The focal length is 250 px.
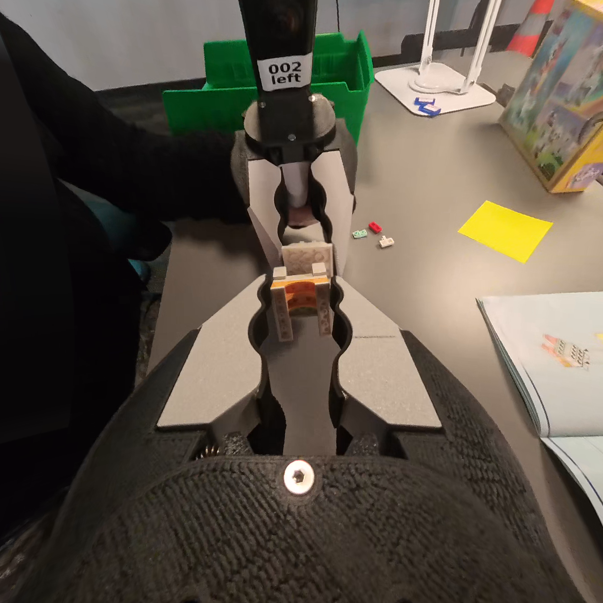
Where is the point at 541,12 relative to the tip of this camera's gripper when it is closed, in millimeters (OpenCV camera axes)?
(929, -1104, 824)

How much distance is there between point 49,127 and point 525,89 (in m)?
0.62

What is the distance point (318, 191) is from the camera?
0.636 feet

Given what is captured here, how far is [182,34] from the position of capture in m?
2.06

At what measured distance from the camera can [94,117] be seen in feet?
0.93

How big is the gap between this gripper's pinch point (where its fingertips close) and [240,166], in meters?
0.11

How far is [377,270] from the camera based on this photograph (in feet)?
0.95

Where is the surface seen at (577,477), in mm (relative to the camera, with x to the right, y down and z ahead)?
(183, 117, 168)

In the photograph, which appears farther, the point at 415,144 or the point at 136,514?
the point at 415,144

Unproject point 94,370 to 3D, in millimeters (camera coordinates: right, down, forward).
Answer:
(-225, 75, 275)

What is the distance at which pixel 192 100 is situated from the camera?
0.34 meters

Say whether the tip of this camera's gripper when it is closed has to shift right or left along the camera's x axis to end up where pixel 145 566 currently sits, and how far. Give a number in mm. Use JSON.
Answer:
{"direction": "left", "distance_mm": 24}

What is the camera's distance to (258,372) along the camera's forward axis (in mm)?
78

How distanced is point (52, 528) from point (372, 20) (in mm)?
3243

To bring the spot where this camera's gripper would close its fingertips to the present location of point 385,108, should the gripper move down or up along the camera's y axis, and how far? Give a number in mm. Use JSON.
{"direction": "up", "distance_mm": 360}

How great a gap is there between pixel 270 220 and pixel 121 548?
171mm

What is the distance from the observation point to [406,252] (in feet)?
0.99

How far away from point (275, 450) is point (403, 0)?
125.74 inches

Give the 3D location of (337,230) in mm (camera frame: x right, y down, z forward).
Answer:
(25, -49, 177)

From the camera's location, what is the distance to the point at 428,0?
6.624 ft

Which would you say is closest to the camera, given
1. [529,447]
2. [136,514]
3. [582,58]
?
[136,514]

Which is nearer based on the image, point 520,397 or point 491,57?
point 520,397

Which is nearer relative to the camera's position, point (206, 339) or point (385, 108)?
point (206, 339)

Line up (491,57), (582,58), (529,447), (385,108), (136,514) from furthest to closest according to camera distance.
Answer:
(491,57)
(385,108)
(582,58)
(529,447)
(136,514)

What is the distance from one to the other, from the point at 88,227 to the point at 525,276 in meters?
0.47

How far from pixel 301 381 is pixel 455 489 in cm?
18.5

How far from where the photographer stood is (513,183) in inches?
13.89
